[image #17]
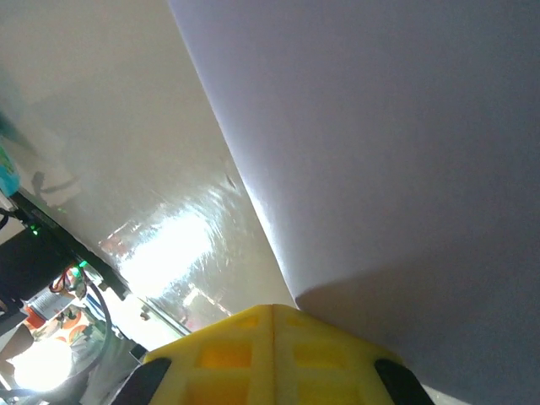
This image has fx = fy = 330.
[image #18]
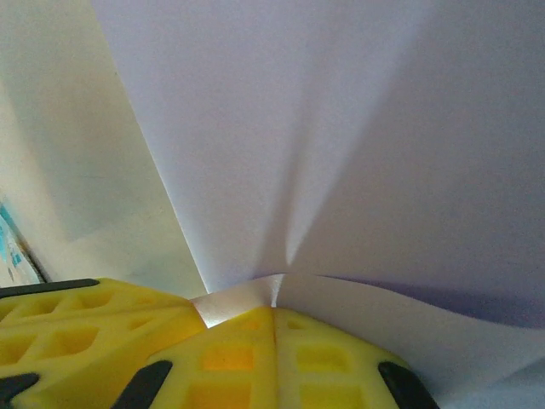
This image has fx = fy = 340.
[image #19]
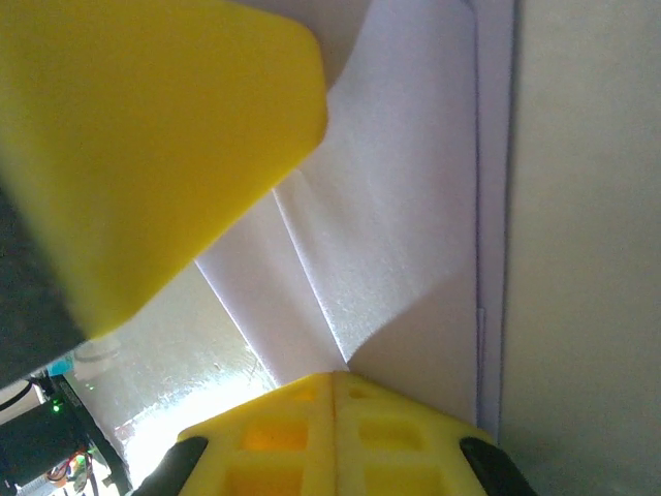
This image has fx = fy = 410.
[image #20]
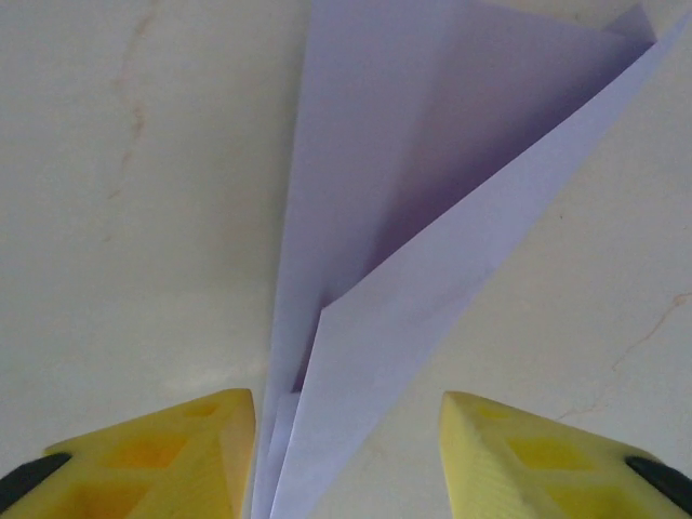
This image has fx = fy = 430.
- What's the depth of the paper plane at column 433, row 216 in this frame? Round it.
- roughly 11 cm
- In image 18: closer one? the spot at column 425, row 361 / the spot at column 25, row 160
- the spot at column 425, row 361
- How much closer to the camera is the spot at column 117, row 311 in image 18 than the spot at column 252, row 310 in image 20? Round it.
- 4 cm
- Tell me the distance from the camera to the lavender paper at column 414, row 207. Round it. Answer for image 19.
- roughly 7 cm
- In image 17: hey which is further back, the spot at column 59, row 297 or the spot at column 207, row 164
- the spot at column 59, row 297
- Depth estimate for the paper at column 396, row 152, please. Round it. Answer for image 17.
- roughly 5 cm
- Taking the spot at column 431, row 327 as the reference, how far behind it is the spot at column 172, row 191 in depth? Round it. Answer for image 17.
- roughly 4 cm
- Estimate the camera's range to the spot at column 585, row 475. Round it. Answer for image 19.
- roughly 6 cm
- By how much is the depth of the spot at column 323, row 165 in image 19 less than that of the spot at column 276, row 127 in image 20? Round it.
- 3 cm
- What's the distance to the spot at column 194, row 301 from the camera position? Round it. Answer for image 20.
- roughly 12 cm
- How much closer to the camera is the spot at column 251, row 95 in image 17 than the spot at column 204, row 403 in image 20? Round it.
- 3 cm
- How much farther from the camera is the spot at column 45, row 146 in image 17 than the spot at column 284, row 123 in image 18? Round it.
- 10 cm
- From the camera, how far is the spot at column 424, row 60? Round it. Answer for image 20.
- roughly 10 cm
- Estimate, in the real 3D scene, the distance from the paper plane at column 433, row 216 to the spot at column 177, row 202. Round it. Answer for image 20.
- roughly 7 cm
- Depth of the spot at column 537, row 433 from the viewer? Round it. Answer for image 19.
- roughly 6 cm
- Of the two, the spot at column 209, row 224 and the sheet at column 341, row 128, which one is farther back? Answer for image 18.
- the spot at column 209, row 224
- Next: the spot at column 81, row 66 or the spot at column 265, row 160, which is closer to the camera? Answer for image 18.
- the spot at column 265, row 160
